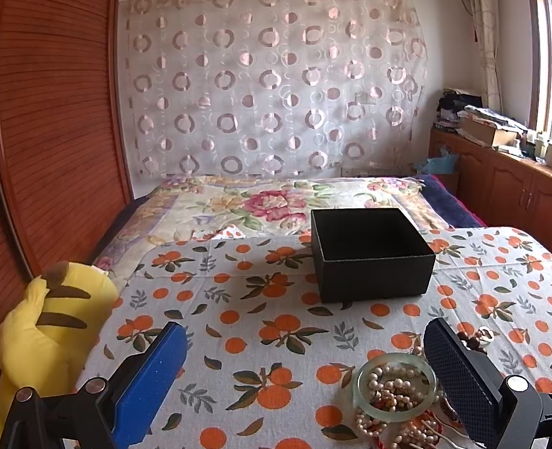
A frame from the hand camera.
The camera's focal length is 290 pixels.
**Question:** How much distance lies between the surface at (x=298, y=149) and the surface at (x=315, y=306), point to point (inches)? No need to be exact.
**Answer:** approx 78 in

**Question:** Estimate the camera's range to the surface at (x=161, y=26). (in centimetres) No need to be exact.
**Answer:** The depth is 170 cm.

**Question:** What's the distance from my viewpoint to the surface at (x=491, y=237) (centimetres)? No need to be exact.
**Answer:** It's 41 cm away.

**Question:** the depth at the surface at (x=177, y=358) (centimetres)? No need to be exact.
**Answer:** 10 cm, roughly.

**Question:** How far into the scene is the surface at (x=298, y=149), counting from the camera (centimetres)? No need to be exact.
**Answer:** Its depth is about 217 cm.

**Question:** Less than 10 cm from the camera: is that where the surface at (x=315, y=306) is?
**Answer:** no

